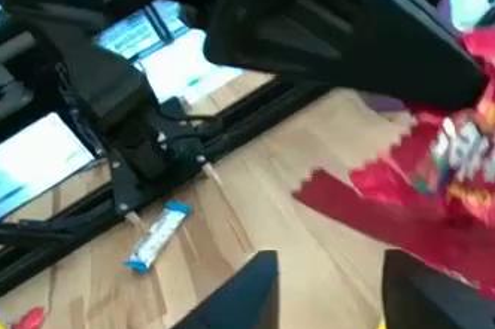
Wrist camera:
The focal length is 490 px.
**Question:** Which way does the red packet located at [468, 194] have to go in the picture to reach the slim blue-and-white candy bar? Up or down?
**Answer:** down

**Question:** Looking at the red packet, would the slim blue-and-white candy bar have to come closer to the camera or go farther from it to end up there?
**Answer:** closer

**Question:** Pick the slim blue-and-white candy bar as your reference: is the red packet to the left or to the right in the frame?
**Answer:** right

